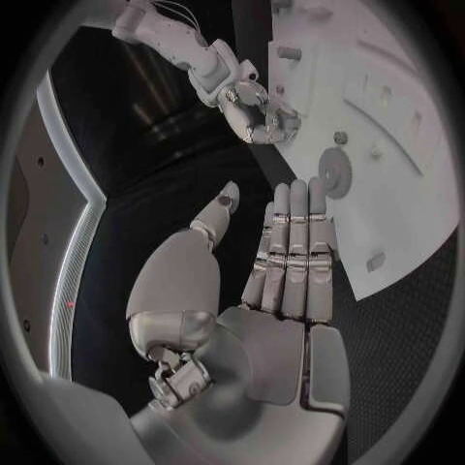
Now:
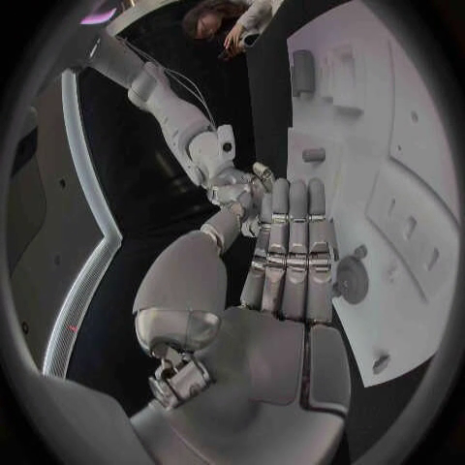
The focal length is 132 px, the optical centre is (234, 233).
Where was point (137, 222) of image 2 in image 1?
[118, 179]
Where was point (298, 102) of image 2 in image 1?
[278, 17]
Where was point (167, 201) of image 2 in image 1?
[148, 149]
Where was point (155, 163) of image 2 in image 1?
[133, 111]
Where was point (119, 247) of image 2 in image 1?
[104, 209]
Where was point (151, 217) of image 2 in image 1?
[133, 170]
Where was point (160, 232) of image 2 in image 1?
[143, 185]
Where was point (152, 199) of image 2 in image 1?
[132, 150]
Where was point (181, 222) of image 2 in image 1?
[164, 170]
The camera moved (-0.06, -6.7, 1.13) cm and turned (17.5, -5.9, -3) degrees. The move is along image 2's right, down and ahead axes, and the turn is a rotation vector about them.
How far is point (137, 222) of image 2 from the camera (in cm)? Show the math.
Match in image 1: (118, 179)
Lens distortion: too large to triangulate
Depth by eye ≈ 129.2 cm
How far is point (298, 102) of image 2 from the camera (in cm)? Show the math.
Match in image 1: (278, 17)
Lens distortion: too large to triangulate
Depth by eye ≈ 12.7 cm
